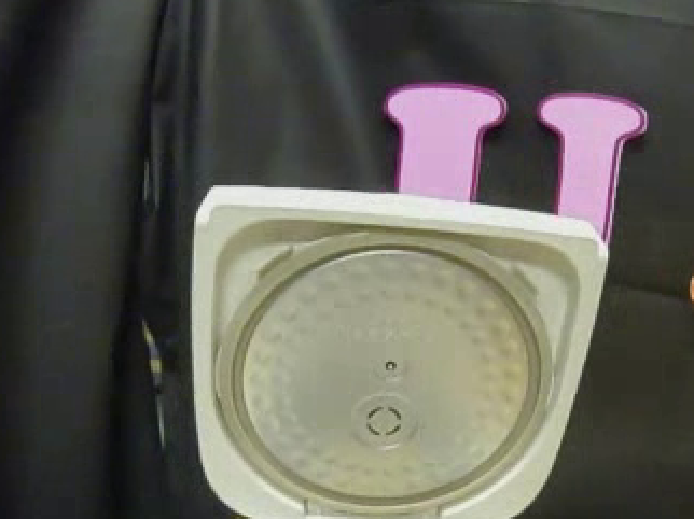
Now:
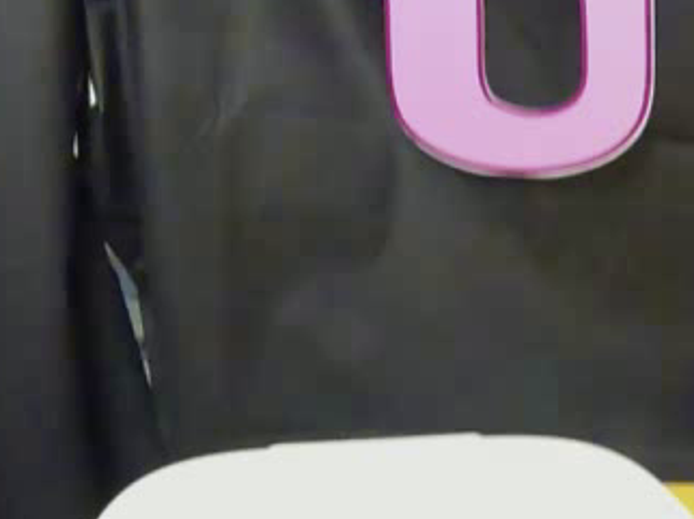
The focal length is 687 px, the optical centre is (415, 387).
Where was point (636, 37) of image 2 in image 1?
[600, 197]
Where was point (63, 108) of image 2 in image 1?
[127, 199]
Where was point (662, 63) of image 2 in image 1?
[619, 220]
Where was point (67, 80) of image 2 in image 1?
[133, 175]
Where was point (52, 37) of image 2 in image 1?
[126, 134]
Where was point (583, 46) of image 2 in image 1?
[556, 200]
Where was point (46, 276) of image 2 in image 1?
[94, 343]
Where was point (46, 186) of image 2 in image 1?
[104, 267]
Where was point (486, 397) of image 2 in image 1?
hidden
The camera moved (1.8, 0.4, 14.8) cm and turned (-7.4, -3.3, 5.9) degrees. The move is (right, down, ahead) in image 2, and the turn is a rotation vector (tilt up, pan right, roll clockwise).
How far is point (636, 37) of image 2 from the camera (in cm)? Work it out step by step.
Match in image 1: (600, 197)
Lens distortion: too large to triangulate
Estimated depth ≈ 52.9 cm
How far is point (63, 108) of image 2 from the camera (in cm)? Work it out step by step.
Match in image 1: (127, 199)
Lens distortion: too large to triangulate
Estimated depth ≈ 54.6 cm
